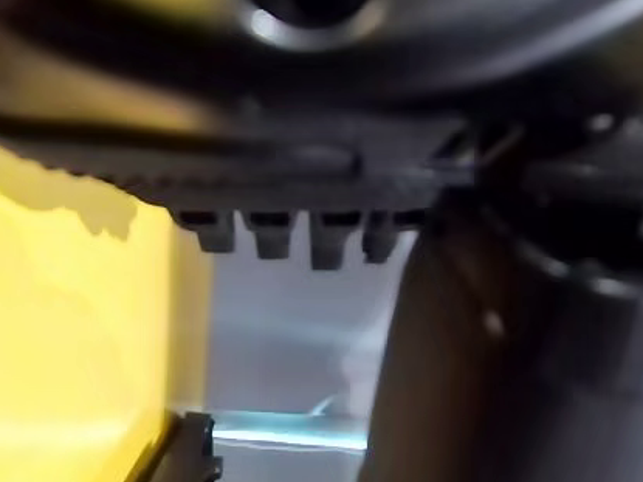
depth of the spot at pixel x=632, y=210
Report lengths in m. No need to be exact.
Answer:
0.07 m.
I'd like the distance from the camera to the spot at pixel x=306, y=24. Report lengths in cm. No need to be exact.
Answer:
The camera is 5 cm from the spot at pixel x=306, y=24.
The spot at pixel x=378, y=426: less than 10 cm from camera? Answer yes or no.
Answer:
Yes.
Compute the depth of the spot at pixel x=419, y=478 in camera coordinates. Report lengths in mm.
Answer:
63 mm.
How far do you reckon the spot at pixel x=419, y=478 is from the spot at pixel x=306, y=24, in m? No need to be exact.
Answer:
I get 0.06 m.
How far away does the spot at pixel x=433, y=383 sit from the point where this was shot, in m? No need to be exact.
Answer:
Close to 0.06 m.
